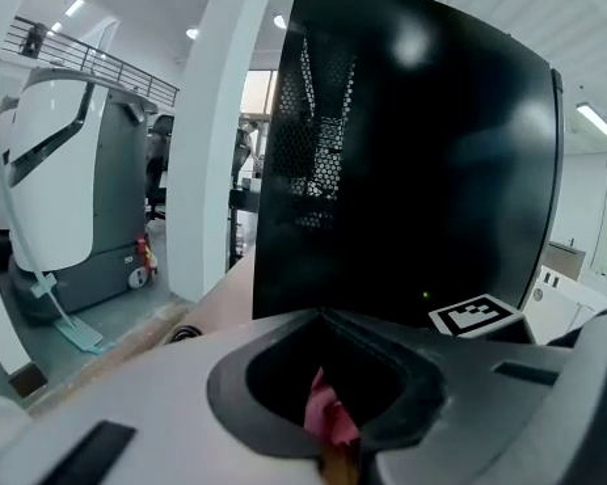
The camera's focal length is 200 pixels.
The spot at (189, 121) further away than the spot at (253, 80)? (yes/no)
no
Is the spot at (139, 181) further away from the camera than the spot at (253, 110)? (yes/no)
no
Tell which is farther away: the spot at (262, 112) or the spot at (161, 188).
the spot at (262, 112)
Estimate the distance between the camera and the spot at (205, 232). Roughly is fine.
3 feet
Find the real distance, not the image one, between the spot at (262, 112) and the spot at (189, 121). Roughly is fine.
20 feet
